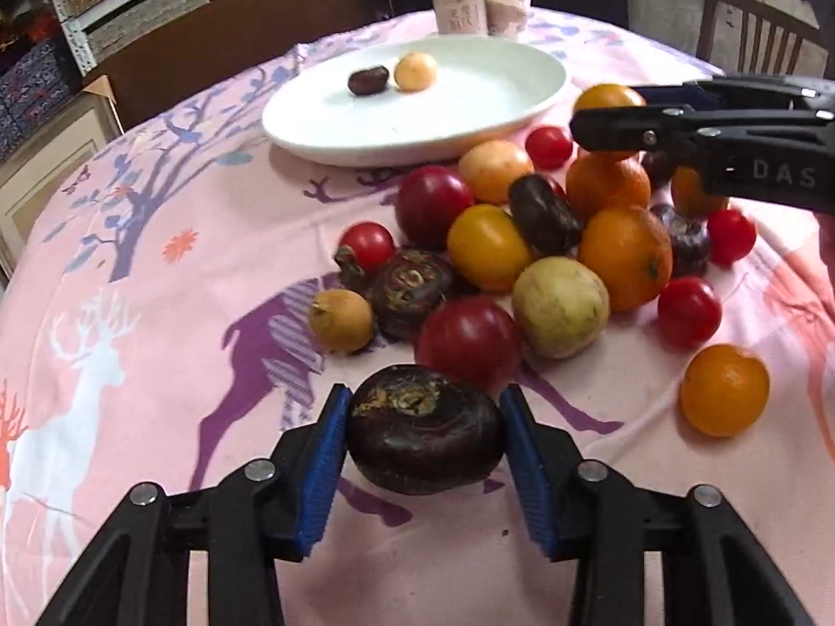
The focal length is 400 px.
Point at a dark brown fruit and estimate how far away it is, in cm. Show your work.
Location: (421, 430)
Endpoints: (350, 408), (498, 463)
Apparent size = √((498 − 350)² + (463 − 408)²) = 158 px
Actual size ≈ 4.4 cm
Depth = focal length × actual size ÷ apparent size = 400 × 4.4 ÷ 158 = 11.1 cm
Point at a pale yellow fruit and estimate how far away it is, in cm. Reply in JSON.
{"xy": [562, 309], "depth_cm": 13.0}
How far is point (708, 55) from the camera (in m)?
0.63
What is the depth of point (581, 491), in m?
0.07
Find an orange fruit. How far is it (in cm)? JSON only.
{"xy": [624, 245], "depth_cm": 14.6}
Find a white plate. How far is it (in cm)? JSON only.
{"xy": [494, 83], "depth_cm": 33.4}
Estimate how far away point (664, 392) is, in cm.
14.0
